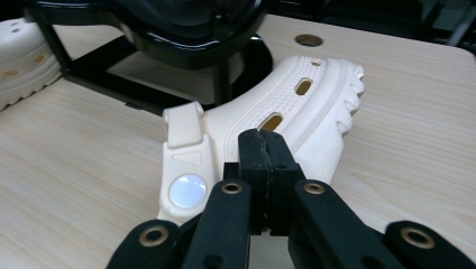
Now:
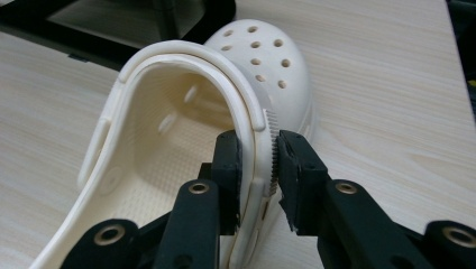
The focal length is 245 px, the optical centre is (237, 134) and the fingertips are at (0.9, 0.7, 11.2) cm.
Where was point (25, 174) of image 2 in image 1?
[88, 215]
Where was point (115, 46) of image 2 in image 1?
[166, 97]
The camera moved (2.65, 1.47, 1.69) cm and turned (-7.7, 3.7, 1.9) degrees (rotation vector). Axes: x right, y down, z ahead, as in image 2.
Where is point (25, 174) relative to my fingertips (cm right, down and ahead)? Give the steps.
Same point in image 1: (88, 215)
Lens distortion: small
Without the rotation = (88, 215) rotated by (7.7, -3.7, -1.9) degrees = (74, 187)
Disparity in x = 74 - 25 = 49 px
Pixels from centre = 74 - 237 = -163 px
Depth = (focal length * move right - pixels from centre * move ahead) / disparity = (245 * 2.65 - (-163) * 1.69) / 49 = (649.25 - (-275.47)) / 49 = 924.72 / 49 = 18.9 cm
Right of the camera ~ -16.6 cm
Down from the camera ~ 3.1 cm
Offset = (right, down, depth) - fingertips = (-16.6, 3.1, 18.9) - (0.9, 0.7, 11.2) = (-17.5, 2.4, 7.7) cm
Between the fingers? no
